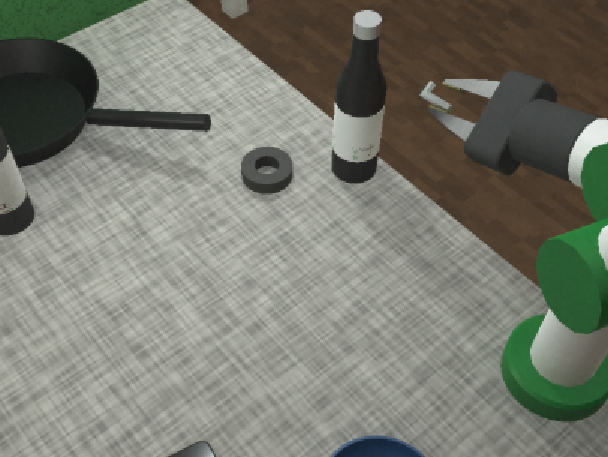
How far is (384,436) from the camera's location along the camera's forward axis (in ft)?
2.50

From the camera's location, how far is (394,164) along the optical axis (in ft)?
6.86

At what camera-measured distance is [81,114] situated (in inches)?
42.81

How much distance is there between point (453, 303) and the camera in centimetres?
90.1

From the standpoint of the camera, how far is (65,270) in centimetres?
92.3

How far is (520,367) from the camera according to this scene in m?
0.81

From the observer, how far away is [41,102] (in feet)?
3.62

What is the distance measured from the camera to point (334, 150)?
1.00 m
